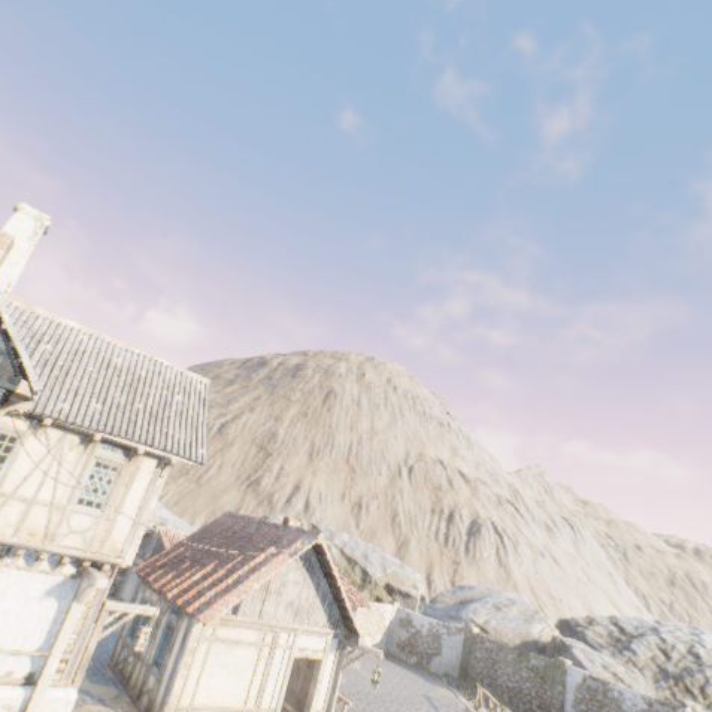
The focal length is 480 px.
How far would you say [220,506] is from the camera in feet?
194

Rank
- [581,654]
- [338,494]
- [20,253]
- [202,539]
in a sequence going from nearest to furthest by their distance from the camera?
[20,253]
[202,539]
[581,654]
[338,494]

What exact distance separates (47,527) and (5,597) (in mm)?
1850

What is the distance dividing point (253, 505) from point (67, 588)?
4876 cm

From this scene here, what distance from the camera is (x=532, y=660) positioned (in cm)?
2721

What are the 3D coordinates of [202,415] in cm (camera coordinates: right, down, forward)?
(-504, 199, 1599)

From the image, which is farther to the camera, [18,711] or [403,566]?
[403,566]

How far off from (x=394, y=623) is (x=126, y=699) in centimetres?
2276

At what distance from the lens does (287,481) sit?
214 feet

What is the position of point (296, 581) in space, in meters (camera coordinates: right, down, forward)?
(-2.00, 7.73, 16.54)

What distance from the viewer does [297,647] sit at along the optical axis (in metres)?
16.3

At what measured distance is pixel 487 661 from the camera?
29137 millimetres

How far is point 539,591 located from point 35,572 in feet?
193

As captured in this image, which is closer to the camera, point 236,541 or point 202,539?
point 236,541

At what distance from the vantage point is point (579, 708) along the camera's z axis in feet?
80.3

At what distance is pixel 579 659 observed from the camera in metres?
27.7

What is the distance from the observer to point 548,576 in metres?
62.1

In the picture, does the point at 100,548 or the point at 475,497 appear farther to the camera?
the point at 475,497

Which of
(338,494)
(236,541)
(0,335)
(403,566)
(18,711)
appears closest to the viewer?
(0,335)

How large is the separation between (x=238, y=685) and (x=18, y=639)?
6334 mm

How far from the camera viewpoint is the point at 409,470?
76438 millimetres

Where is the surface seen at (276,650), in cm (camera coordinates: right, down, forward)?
(-255, 964, 1588)

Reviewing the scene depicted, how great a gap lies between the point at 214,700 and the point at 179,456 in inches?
291
